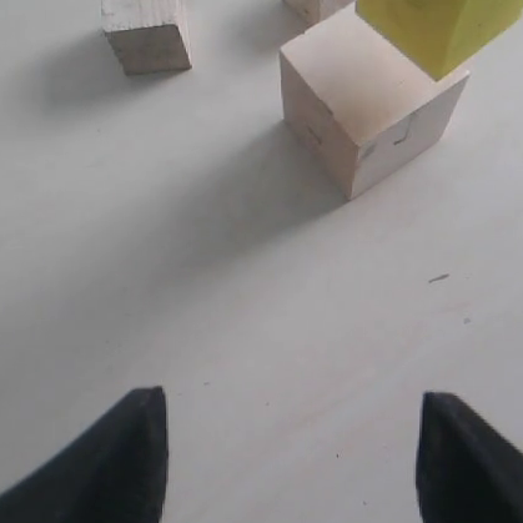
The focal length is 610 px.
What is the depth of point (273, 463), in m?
0.374
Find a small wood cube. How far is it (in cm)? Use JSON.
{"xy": [362, 106], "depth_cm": 34.5}
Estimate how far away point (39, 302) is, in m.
0.407
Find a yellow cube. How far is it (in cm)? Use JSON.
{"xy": [437, 31], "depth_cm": 26.3}
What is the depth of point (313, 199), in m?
0.420
